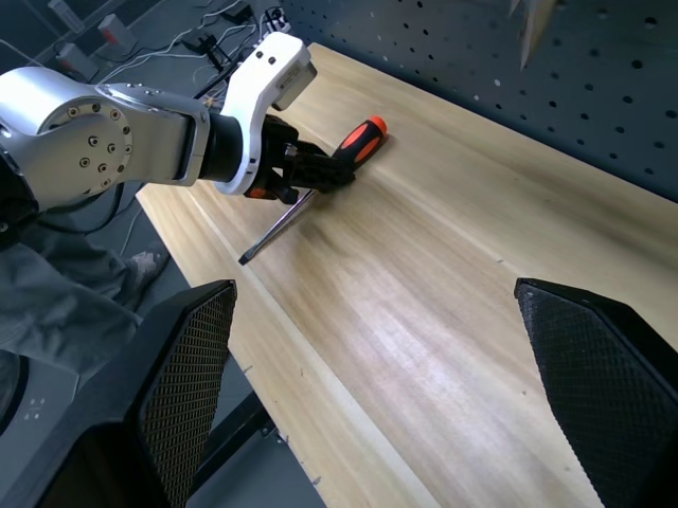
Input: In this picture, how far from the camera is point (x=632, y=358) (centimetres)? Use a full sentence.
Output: Measured from the camera, point (x=632, y=358) is 6.4 centimetres away.
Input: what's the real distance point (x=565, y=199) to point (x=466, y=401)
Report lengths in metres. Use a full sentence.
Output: Taking depth into account, point (x=565, y=199) and point (x=466, y=401) are 0.155 metres apart.
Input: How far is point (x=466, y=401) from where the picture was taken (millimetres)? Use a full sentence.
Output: The range from the camera to point (x=466, y=401) is 250 millimetres.
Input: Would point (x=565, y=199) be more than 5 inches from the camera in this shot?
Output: Yes.
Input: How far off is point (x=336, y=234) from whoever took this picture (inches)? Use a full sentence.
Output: From where the picture was taken, point (x=336, y=234) is about 13.9 inches away.
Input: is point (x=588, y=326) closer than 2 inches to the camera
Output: No.
